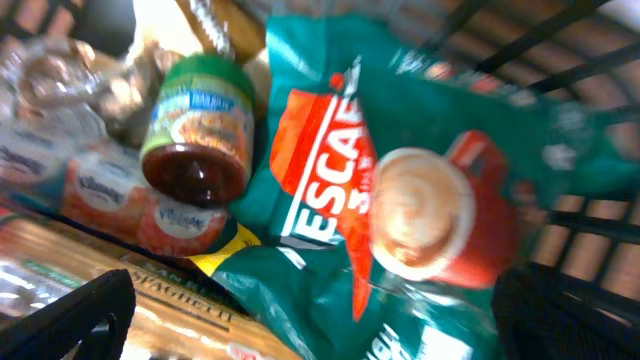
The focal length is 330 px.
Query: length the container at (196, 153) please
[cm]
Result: 10.2cm.
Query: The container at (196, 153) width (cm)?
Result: 6.3cm.
